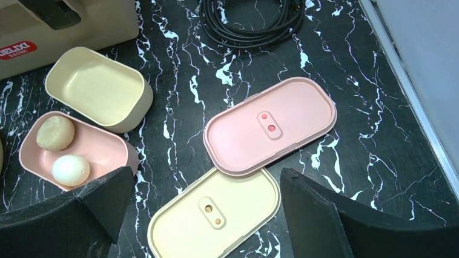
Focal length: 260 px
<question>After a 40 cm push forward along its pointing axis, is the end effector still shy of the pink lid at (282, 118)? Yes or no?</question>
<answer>no</answer>
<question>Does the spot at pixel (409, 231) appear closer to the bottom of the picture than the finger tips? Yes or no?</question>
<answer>yes</answer>
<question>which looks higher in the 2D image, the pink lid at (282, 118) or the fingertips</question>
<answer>the pink lid at (282, 118)</answer>
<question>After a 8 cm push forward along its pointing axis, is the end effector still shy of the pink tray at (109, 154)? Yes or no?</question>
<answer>yes</answer>
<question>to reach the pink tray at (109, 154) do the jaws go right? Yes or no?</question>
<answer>no</answer>
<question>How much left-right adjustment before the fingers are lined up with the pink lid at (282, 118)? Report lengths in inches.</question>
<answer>4.0 in right</answer>
